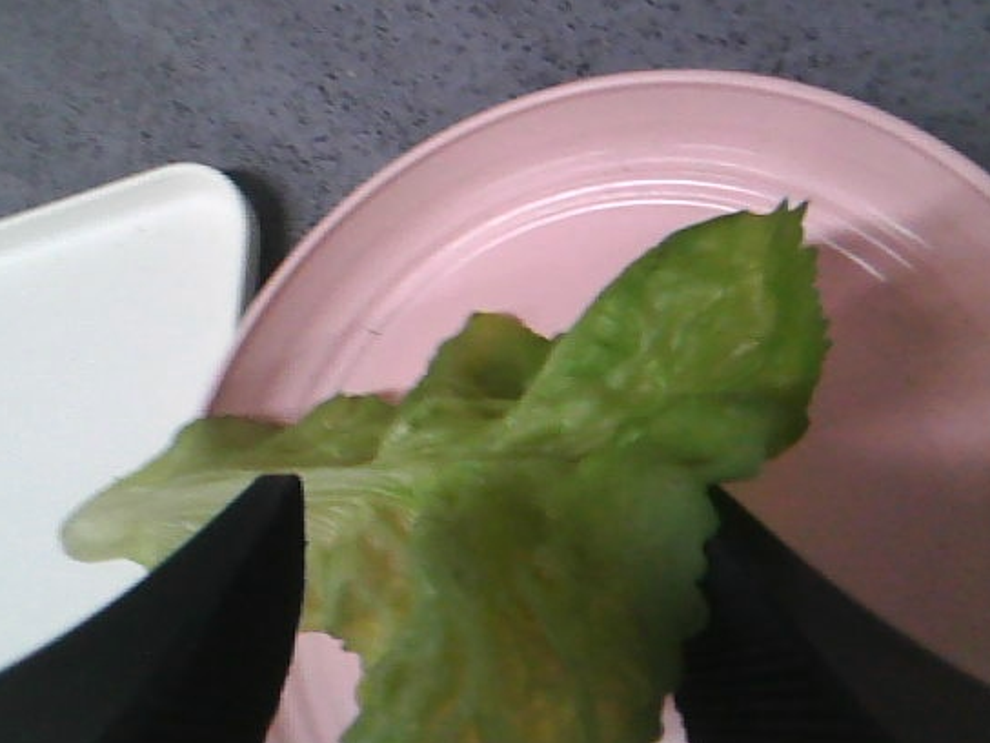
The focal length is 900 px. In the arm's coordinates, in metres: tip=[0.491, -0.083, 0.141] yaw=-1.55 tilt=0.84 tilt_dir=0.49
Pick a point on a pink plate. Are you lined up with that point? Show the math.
Pink plate: at (921, 490)
Spot straight below the gripper: (485, 546)
Error right in the image ≈ 0.053 m
Error up in the image ≈ 0.017 m
Image right, in the arm's axes = (cos(yaw), sin(yaw)) = (cos(-1.55), sin(-1.55)) = (0.021, -1.000)
Image up, in the arm's axes = (-sin(yaw), cos(yaw)) = (1.000, 0.021)
Move = error right × image right + error up × image up = 0.053 × (0.021, -1.000) + 0.017 × (1.000, 0.021) = (0.018, -0.053) m
New position = tip + move = (0.491, -0.083) + (0.018, -0.053) = (0.509, -0.136) m
Length of the move = √(0.018² + (-0.053)²) = 0.056 m
Lined up (within 0.02 m)? 0.056 ≥ 0.02, so no
